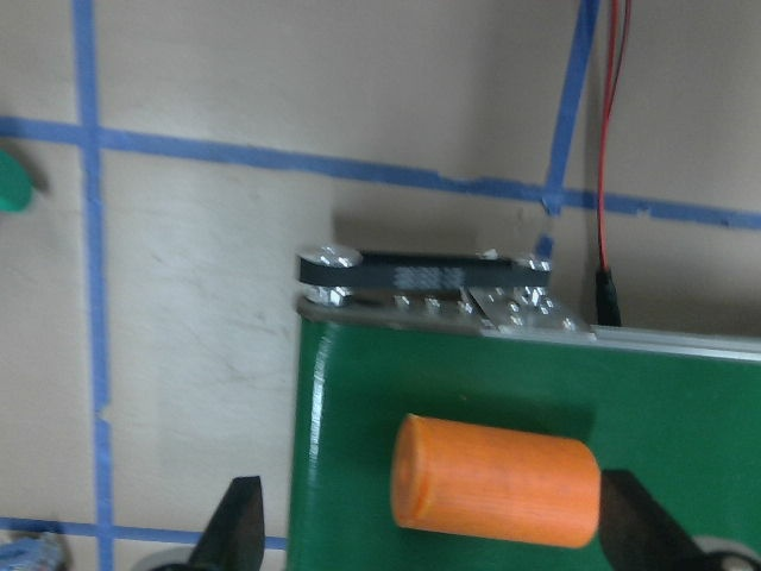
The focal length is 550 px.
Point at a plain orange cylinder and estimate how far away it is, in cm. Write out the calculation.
Position in the image: (477, 481)
Edge pixels: (489, 537), (504, 429)
Size in the image = √((504 − 489)² + (537 − 429)²) = 109 px
Real size ≈ 4.8 cm
Distance = focal length × real size ÷ size in the image = 550 × 4.8 ÷ 109 = 24.2 cm
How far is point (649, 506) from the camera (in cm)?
12.3
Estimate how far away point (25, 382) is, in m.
0.337
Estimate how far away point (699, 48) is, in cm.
30.4
